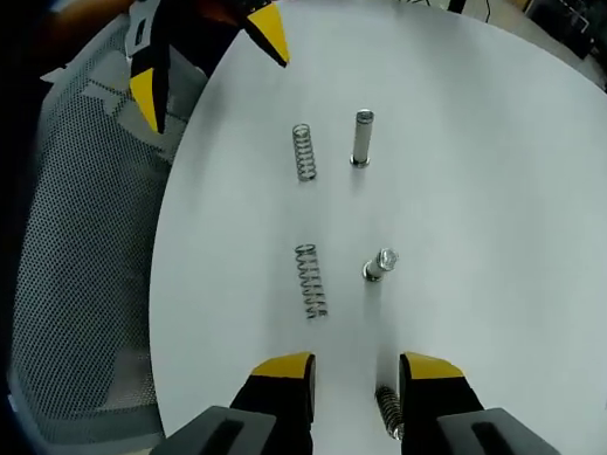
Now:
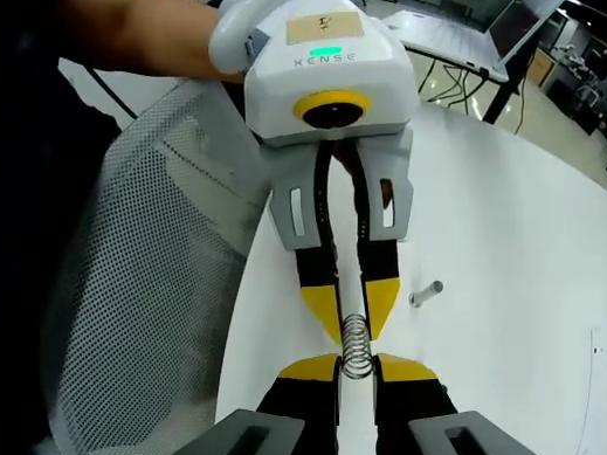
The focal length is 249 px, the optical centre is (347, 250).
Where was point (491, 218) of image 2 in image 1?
[459, 80]
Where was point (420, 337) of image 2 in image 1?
[375, 203]
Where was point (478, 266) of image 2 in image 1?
[448, 122]
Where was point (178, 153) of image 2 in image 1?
[103, 82]
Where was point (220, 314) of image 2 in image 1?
[158, 228]
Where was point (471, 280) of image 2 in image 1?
[440, 136]
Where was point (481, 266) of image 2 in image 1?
[451, 123]
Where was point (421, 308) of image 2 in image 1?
[372, 167]
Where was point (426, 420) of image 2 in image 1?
on the gripper
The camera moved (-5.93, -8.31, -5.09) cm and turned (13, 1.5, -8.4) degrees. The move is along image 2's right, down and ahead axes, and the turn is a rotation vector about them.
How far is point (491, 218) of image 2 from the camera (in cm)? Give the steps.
Match in image 1: (459, 80)
Lens distortion: too large to triangulate
Estimated depth ≈ 32.9 cm
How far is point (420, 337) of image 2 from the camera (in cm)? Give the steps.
Match in image 1: (375, 203)
Lens distortion: too large to triangulate
Estimated depth ≈ 24.7 cm
